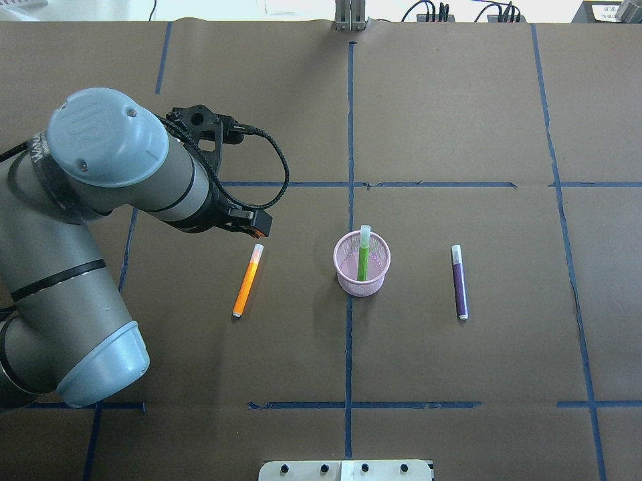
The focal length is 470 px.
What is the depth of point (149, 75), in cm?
98.3
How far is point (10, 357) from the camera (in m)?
0.381
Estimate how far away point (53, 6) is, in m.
1.191
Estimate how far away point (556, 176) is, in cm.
90.6
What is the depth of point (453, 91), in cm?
97.3
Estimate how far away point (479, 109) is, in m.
0.963
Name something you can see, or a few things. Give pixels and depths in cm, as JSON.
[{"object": "small steel cup", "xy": [630, 11], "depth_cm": 107.7}, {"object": "purple highlighter pen", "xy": [457, 250], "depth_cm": 85.2}, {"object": "aluminium frame post", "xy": [350, 15], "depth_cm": 99.2}]
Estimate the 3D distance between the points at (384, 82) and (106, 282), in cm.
73.4
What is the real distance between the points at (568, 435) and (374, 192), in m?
0.525
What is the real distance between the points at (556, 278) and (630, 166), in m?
0.292
